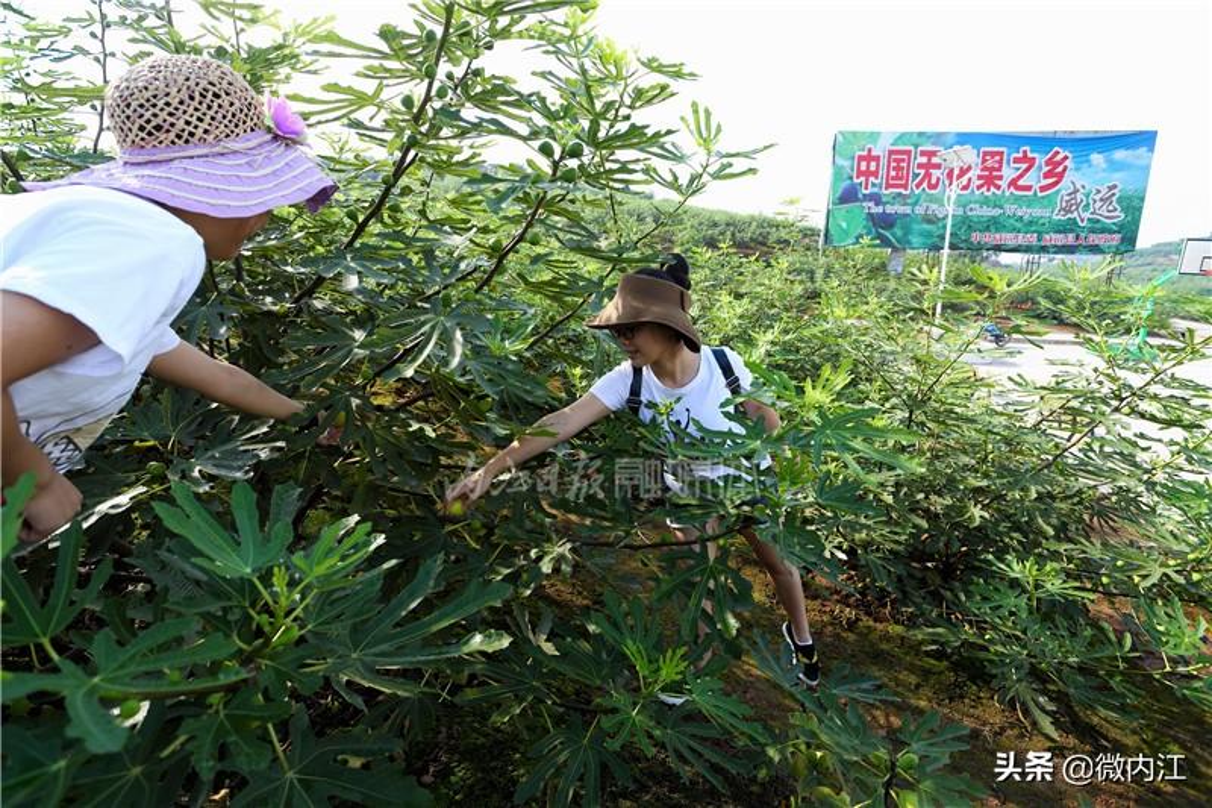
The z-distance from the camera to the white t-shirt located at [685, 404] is 9 ft.
